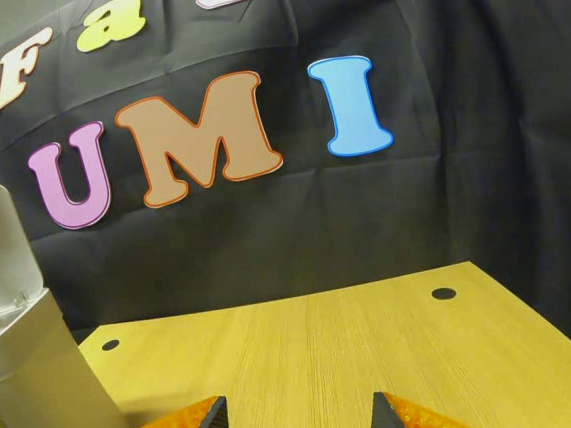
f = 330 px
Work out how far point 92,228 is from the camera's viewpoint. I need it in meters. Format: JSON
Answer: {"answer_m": 0.804}
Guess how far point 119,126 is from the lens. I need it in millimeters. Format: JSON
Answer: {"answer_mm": 772}
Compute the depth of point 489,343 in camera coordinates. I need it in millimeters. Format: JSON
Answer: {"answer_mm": 450}
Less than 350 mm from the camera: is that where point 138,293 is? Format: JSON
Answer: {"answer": false}
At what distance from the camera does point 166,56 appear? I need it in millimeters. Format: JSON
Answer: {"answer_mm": 754}
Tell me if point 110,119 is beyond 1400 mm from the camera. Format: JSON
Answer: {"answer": false}
